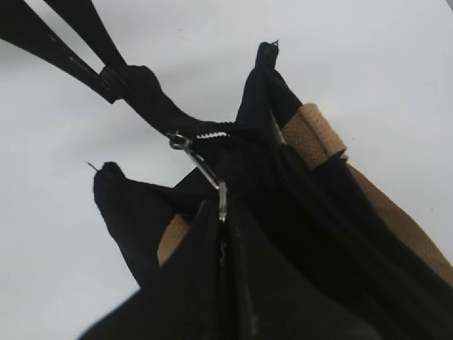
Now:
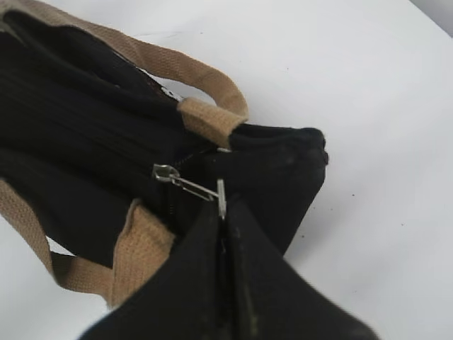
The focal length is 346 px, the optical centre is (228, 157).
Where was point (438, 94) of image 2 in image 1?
out of view
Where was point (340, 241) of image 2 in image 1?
out of view
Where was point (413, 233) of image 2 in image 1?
out of view
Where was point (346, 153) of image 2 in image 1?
out of view
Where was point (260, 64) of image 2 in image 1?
[408, 195]
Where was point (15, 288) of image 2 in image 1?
out of view
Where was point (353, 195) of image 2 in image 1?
out of view
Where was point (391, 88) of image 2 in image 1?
out of view
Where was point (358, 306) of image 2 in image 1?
out of view
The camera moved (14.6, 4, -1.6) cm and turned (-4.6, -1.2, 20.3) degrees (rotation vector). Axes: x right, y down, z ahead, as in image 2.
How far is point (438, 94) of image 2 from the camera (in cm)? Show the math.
Same point in image 1: out of view, so can't triangulate
Depth ~ 32.8 cm
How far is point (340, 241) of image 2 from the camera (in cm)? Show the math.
Same point in image 1: out of view, so can't triangulate
Depth ~ 30.1 cm
